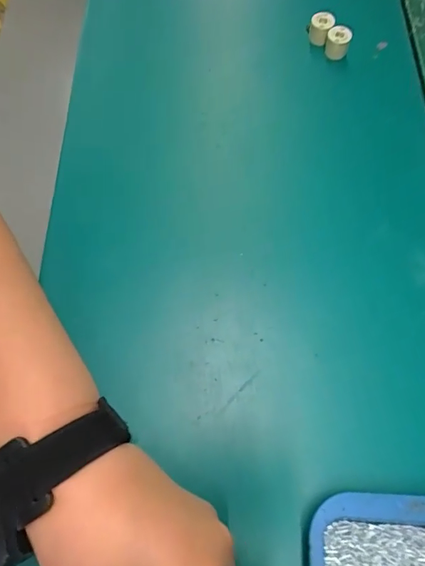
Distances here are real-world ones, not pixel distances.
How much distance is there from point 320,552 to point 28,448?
15.4 cm

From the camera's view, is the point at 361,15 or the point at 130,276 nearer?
the point at 361,15

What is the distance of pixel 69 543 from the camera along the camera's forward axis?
6.93 inches

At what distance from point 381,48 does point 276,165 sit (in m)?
0.15

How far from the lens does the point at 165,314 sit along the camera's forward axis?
0.62 metres

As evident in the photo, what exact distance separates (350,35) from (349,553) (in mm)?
387

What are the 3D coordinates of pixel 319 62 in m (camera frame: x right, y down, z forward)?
(0.097, -0.200, 0.387)

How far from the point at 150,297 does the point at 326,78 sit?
368mm

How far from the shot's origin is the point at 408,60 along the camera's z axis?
0.37 meters

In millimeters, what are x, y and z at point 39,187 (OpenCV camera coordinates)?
(-545, -302, 1345)

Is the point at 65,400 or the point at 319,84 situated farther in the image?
the point at 319,84

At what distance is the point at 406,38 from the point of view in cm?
38.5

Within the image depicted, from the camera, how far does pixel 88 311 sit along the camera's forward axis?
612 millimetres

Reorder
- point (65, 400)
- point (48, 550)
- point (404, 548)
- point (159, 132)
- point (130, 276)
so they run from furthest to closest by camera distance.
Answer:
1. point (130, 276)
2. point (159, 132)
3. point (404, 548)
4. point (65, 400)
5. point (48, 550)

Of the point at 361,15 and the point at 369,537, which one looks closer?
the point at 369,537

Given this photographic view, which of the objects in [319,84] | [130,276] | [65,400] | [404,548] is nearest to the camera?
[65,400]

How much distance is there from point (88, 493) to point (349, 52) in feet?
1.30

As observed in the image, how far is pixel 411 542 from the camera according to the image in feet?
0.76

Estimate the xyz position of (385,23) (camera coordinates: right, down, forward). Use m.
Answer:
(0.159, -0.238, 0.392)

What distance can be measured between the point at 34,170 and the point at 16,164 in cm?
5.1

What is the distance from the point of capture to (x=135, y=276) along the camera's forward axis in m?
0.61

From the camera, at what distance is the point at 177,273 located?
60.8 cm

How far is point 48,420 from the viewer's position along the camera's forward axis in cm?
19.8
